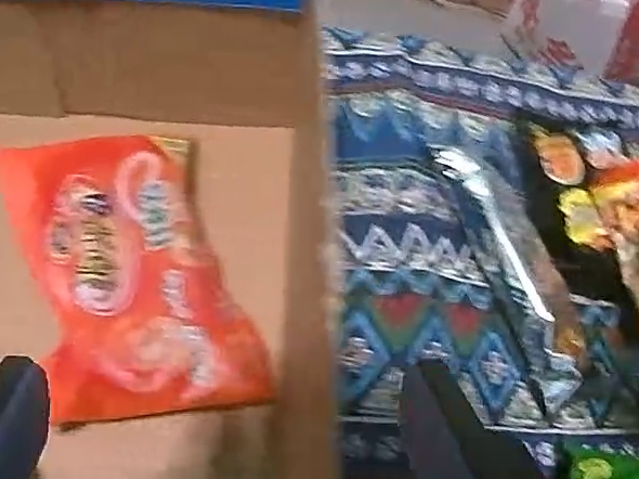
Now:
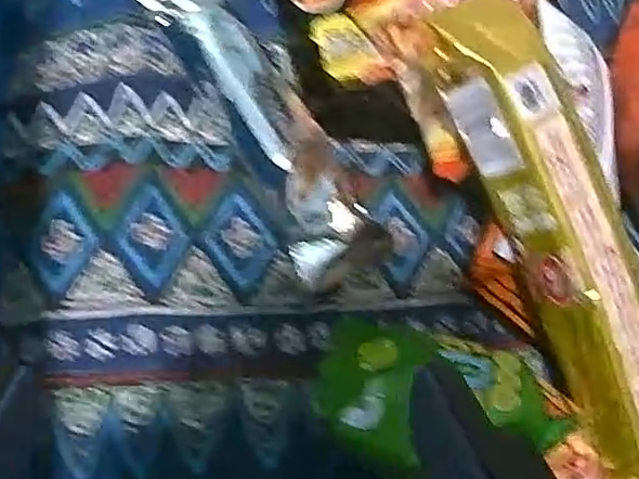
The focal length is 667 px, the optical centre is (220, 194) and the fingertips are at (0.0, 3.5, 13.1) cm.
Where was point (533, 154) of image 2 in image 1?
out of view
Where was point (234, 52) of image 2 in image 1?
[504, 211]
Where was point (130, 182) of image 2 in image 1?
[420, 312]
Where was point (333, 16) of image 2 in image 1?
[575, 190]
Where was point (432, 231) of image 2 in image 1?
[621, 374]
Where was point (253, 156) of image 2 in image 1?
[506, 300]
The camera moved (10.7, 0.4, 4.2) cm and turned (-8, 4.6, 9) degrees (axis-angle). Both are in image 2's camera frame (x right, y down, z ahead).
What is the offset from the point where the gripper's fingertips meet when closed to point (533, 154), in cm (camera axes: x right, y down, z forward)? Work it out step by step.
Match in image 1: out of view, so can't triangulate
Estimated depth ≈ 20.6 cm
Right of the camera ≈ 10.5 cm
Down from the camera ≈ -1.4 cm
Offset = (right, down, depth) − fingertips = (10.5, -1.4, 20.6) − (0.0, 3.5, 13.1) = (10.5, -4.9, 7.5) cm
Between the fingers? no
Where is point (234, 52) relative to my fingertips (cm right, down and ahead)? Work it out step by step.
Match in image 1: (504, 211)
Lens distortion: too large to triangulate
Estimated depth ≈ 27.3 cm
Right of the camera = (x − centre x) × depth / focal length = (234 − 220) × 27.3 / 667 = 0.6 cm
Down from the camera = (y − centre y) × depth / focal length = (52 − 194) × 27.3 / 667 = -5.8 cm
Offset = (right, down, depth) − fingertips = (0.6, -5.8, 27.3) − (0.0, 3.5, 13.1) = (0.6, -9.3, 14.2) cm
Between the fingers? no
